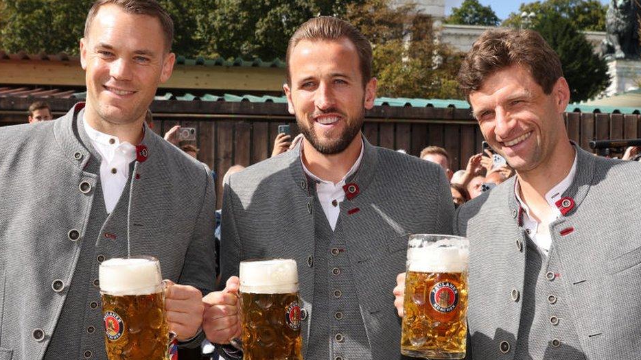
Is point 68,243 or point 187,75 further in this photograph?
point 187,75

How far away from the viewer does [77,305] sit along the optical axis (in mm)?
2094

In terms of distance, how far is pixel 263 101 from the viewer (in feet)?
32.4

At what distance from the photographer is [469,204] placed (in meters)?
2.42

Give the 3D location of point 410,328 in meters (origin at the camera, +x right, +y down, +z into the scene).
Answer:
(0.25, 0.41, 1.90)

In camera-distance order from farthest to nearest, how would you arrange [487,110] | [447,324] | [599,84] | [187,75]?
[599,84] > [187,75] > [487,110] > [447,324]

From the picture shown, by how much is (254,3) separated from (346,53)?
2165cm

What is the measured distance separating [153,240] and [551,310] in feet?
4.10

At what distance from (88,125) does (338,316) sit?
1.03 m

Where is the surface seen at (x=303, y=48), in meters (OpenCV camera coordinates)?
(-0.06, -0.46, 2.43)

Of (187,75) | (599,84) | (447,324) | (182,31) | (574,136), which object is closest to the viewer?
(447,324)

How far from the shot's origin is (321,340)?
7.48 feet

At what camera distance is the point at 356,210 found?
2.39 m

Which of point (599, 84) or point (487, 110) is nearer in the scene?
point (487, 110)

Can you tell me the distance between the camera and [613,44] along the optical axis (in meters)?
33.8

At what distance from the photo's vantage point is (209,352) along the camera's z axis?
12.0ft

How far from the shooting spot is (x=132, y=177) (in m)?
2.21

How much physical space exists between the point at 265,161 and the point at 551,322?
1.19 m

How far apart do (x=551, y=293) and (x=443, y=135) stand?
827 centimetres

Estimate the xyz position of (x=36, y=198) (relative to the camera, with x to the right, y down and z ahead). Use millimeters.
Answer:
(-856, 56, 2092)

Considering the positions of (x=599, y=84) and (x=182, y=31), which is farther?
(x=599, y=84)

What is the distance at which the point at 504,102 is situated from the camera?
2.18 meters

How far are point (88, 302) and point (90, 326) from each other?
73 mm
